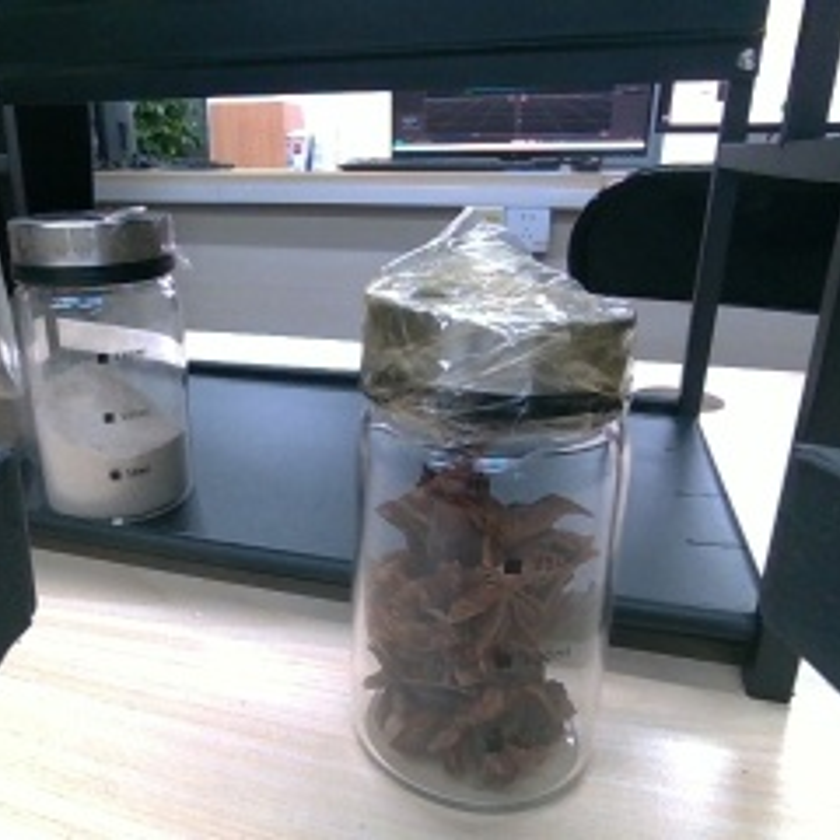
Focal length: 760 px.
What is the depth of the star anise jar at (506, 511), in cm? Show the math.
Physical span: about 6.2 cm
Edges: (360, 507), (619, 515)
Span in the image = sqrt((619 - 360)^2 + (515 - 507)^2) = 259 px
Depth = focal length * physical span / span in the image = 760 * 6.2 / 259 = 18.2 cm
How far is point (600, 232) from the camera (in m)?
1.140
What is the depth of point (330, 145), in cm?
202.5
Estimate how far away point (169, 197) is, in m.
2.016
